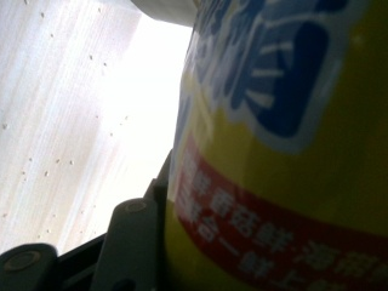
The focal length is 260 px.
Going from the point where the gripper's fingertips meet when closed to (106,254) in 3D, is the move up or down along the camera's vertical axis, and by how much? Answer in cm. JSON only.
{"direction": "down", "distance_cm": 1.9}

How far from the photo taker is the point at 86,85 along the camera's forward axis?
21.0cm

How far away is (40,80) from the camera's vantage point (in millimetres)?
175

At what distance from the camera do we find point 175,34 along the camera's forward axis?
29.6 centimetres

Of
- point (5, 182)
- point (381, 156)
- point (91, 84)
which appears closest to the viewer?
point (381, 156)

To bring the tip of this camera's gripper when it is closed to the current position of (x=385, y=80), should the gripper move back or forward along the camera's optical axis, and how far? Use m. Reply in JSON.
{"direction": "back", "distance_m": 0.072}

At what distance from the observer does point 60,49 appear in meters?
0.179

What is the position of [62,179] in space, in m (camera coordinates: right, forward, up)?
(-0.105, 0.221, -0.027)

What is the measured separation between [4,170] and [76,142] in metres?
0.054

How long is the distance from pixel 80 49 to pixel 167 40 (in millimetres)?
117

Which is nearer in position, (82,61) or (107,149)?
(82,61)

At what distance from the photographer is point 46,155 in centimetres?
20.0

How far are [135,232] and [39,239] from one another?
0.191 m

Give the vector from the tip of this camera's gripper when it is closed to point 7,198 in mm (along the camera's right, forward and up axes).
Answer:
(-141, 73, -28)

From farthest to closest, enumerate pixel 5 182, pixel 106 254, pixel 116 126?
pixel 116 126 → pixel 5 182 → pixel 106 254

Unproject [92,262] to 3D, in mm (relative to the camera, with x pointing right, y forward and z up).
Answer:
(-28, 75, -32)

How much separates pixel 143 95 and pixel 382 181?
0.861ft

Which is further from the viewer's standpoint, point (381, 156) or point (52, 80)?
point (52, 80)

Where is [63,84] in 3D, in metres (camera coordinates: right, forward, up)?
(-0.090, 0.191, 0.043)

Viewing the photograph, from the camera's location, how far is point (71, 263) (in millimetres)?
72

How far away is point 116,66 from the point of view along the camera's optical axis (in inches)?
9.14

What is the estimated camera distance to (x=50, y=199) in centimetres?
21.7

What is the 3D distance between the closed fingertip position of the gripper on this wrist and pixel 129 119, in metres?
0.187

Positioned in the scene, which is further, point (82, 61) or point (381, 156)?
point (82, 61)

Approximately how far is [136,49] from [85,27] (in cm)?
6.2

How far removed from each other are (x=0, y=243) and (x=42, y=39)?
13.9cm

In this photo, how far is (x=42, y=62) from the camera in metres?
0.172
